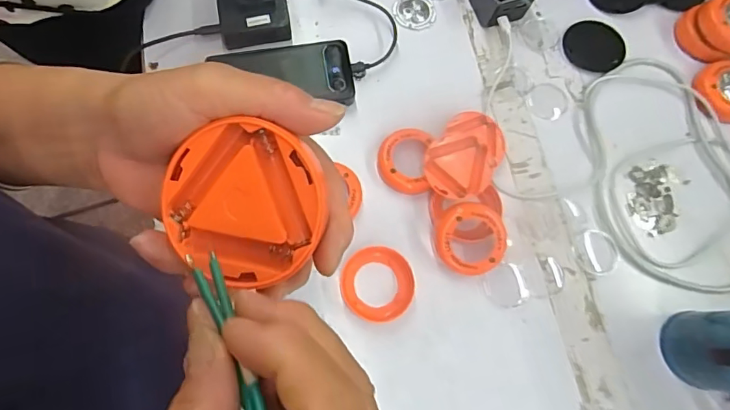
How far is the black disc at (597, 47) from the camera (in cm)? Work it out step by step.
Edges: (562, 47), (625, 47)
True size ≈ 7.2 cm
Size in the image = 625 - 562 = 63 px
Focal length ≈ 490 px
Distance = focal length * true size / size in the image = 490 * 7.2 / 63 = 56.0 cm
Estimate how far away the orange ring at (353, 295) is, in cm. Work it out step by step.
Edges: (377, 245), (377, 323)
True size ≈ 7.3 cm
Size in the image = 323 - 245 = 78 px
Distance = focal length * true size / size in the image = 490 * 7.3 / 78 = 45.9 cm
